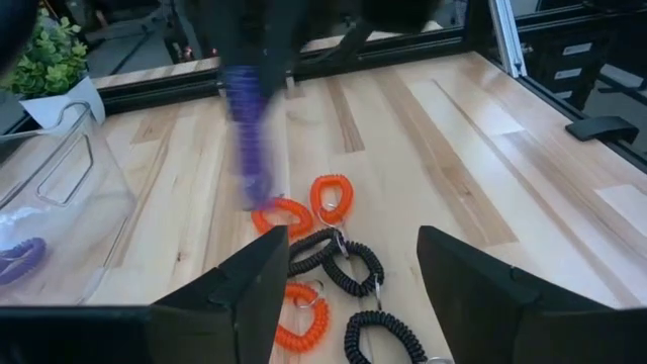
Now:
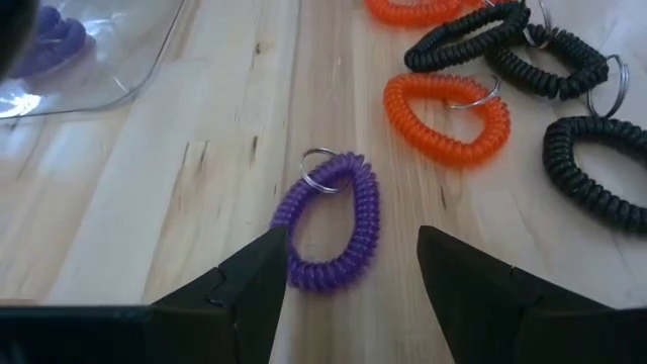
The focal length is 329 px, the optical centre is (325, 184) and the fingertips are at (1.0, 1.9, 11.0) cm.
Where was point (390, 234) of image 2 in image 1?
out of view
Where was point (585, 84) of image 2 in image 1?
[371, 286]
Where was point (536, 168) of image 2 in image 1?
[341, 350]
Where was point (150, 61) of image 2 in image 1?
[98, 270]
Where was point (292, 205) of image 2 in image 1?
out of view
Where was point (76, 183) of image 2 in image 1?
out of view
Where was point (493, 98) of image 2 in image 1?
[319, 300]
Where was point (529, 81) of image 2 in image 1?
[341, 284]
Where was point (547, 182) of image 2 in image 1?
[346, 360]
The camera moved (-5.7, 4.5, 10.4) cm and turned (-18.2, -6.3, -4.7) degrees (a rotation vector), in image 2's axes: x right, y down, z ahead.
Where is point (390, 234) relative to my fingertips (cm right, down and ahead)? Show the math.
Same point in image 1: out of view, so can't triangulate
Depth by eye ~ 13.1 cm
Right of the camera = (x - centre x) * depth / focal length = (390 - 325) * 13.1 / 329 = 2.6 cm
Down from the camera = (y - centre y) * depth / focal length = (234 - 184) * 13.1 / 329 = 2.0 cm
Offset = (right, down, depth) - fingertips = (2.6, 2.0, 13.1) - (1.0, 1.9, 11.0) = (1.6, 0.1, 2.1) cm
Is that point where the fingertips would close? no
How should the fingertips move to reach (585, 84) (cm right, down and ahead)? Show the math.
Same point in image 1: (371, 286)
Lens distortion: small
Corrected for the turn = (371, 286) rotated by (18.2, 6.3, 4.7) degrees = (402, 184)
Shift in x = 402 - 585 = -183 px
Pixels from centre = 402 - 325 = 77 px
Depth = (focal length * move right - pixels from centre * move ahead) / shift = (329 * (-5.7) - 77 * 10.4) / (-183) = (-1875.3 - 800.8) / (-183) = -2676.1 / (-183) = 14.6 cm
Right of the camera ~ 11.7 cm
Down from the camera ~ -4.5 cm
Offset = (right, down, depth) - fingertips = (11.7, -4.5, 14.6) - (1.0, 1.9, 11.0) = (10.7, -6.4, 3.6) cm
Is that point where the fingertips would close? no
